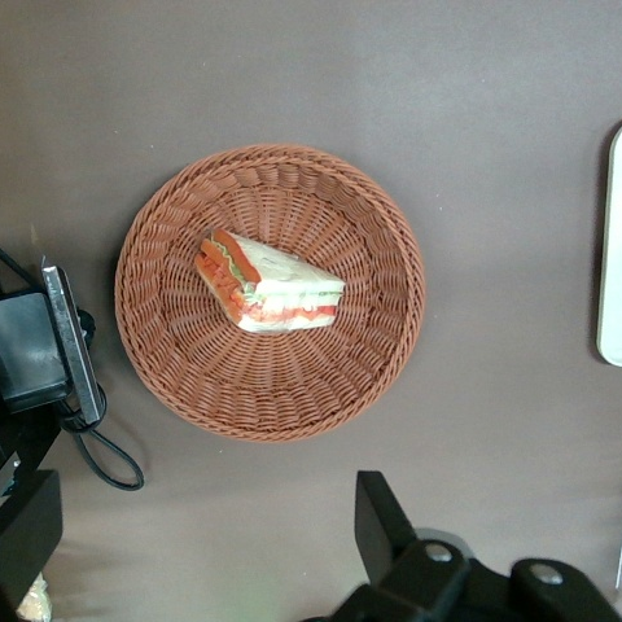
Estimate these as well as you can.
Determine the axial distance between the fingertips and the round reddish-brown wicker basket at (156,351). 347 millimetres.
Locate the sandwich with one point. (272,287)
